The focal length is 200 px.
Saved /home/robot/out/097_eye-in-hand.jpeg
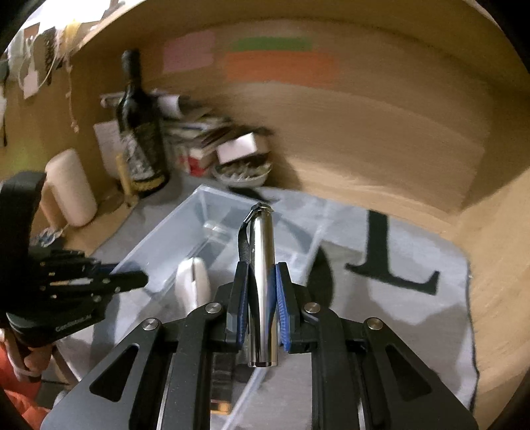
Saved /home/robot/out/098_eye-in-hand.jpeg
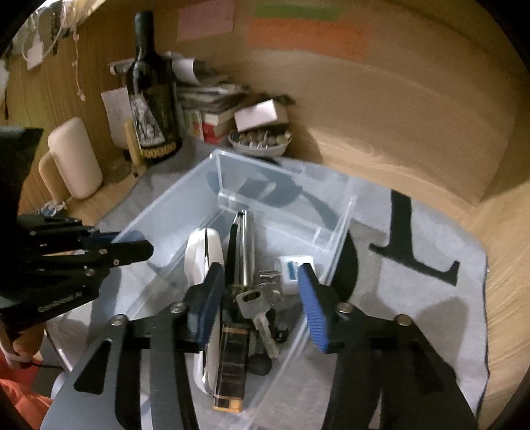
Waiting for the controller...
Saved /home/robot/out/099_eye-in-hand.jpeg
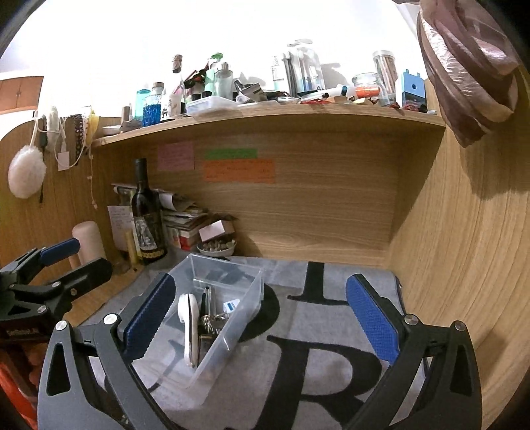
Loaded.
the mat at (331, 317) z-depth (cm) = 32.4
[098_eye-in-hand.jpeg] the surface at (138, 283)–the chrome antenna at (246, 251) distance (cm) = 12.5
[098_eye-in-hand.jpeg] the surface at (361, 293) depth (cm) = 18.8
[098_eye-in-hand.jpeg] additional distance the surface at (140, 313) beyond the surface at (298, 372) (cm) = 2.7
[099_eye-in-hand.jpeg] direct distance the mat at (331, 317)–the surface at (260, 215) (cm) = 32.1
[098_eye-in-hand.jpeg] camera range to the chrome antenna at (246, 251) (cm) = 20.2
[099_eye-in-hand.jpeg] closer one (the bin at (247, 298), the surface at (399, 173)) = bin at (247, 298)
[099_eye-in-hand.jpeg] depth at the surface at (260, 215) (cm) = 55.0
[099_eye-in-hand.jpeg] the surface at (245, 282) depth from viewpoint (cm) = 38.2
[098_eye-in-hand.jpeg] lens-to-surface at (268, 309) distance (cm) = 15.2
